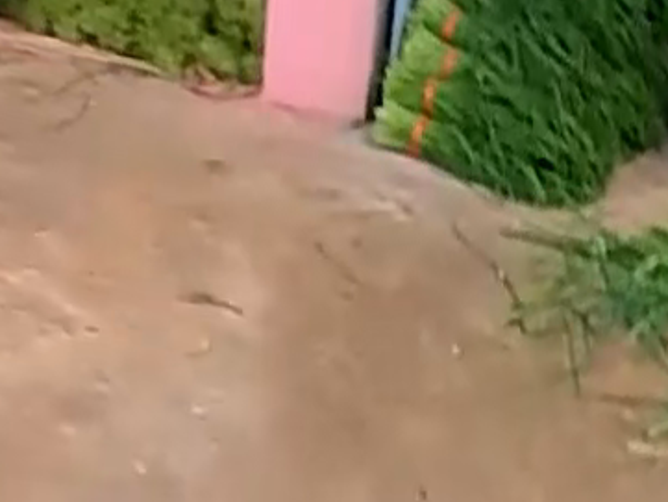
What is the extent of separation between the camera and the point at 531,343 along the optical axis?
1.826 meters

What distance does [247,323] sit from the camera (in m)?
1.775

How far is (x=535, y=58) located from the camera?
2747 mm

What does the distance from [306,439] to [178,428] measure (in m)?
0.147

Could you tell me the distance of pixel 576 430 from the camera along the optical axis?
1.577 metres

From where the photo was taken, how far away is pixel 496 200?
252.8cm

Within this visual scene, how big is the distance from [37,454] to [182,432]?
6.44 inches

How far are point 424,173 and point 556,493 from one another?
1.193 m

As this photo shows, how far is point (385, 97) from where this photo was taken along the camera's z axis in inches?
109.67

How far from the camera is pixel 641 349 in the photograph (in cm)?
190.8

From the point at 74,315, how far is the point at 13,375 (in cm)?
18.4

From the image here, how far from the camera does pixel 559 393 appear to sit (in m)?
1.662

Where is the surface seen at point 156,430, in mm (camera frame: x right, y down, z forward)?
(-204, 207, 1412)

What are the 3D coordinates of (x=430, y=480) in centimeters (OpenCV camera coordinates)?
(11.2, 26.8, 142.3)

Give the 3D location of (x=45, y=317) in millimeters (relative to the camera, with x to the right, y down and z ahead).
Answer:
(-405, 95, 1739)

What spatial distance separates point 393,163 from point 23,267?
102.5cm

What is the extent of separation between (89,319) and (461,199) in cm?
99.6

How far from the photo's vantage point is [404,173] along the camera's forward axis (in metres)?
2.542
